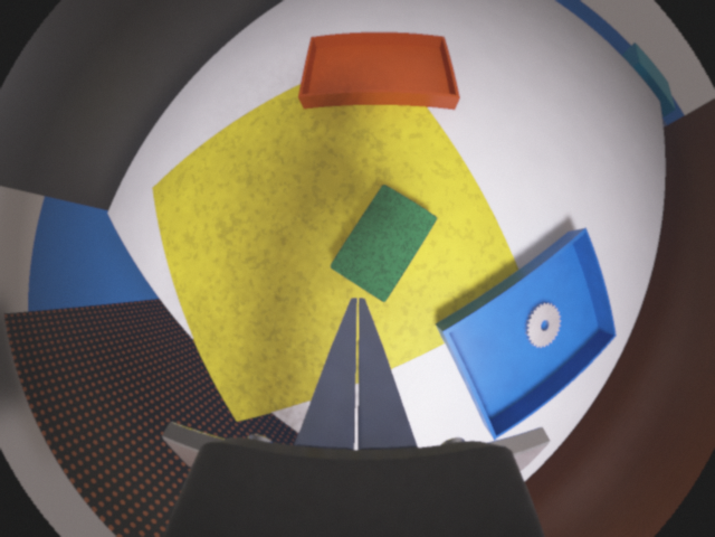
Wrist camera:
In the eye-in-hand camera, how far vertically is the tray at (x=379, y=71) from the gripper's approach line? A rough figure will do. Just 215 mm up.
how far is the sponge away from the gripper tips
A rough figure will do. I estimate 110 mm.
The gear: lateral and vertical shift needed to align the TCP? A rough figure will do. 208 mm to the right and 76 mm down should do it.
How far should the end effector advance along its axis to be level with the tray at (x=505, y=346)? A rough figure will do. Approximately 81 mm.
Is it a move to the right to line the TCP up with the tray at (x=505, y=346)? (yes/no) yes
